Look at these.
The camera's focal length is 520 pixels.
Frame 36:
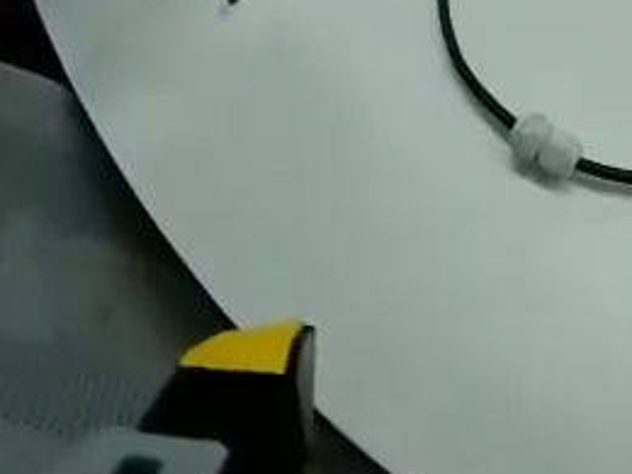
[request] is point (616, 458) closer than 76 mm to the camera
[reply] No.
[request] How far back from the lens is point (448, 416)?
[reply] 196 mm from the camera.
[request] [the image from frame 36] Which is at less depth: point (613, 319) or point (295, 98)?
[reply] Point (613, 319), by the look of it.
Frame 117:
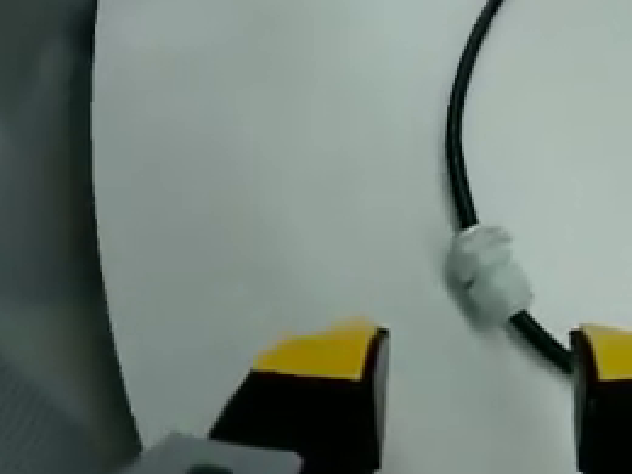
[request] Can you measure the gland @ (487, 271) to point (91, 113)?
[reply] It comes to 252 mm.
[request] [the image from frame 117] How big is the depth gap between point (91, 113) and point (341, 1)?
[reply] Roughly 55 mm.
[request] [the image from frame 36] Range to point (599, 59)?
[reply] It's 218 mm away.
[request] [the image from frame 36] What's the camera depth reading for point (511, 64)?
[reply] About 237 mm.
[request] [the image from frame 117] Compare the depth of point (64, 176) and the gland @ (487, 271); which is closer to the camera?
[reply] The gland @ (487, 271), by the look of it.
